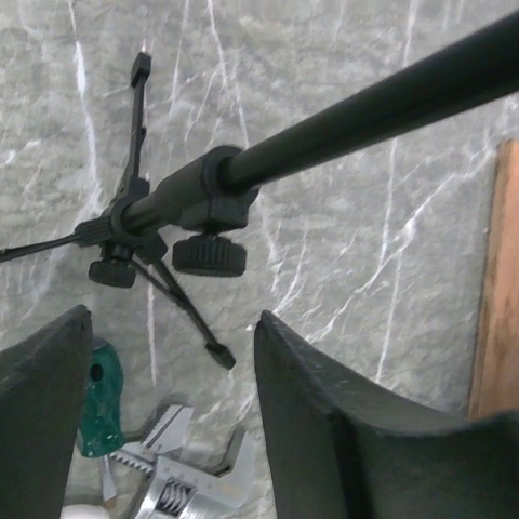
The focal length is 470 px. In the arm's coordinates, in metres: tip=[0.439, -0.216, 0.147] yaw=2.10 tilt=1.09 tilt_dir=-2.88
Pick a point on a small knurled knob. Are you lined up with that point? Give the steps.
Small knurled knob: at (208, 254)
Spot straight below the gripper: (77, 320)
Offset right in the picture ≈ 0.001 m
Offset up in the picture ≈ 0.018 m
Picture right, in the arm's axes = (cos(yaw), sin(yaw)) = (cos(2.10), sin(2.10)) = (-0.505, 0.863)
Picture up, in the arm's axes = (-sin(yaw), cos(yaw)) = (-0.863, -0.505)
Move = offset right × picture right + offset up × picture up = 0.001 × (-0.505, 0.863) + 0.018 × (-0.863, -0.505) = (-0.016, -0.008) m
Target = tip + move = (0.439, -0.216) + (-0.016, -0.008) = (0.423, -0.224) m
Distance to move = √((-0.016)² + (-0.008)²) = 0.018 m
Lined up (within 0.02 m)? 0.018 < 0.02, so yes
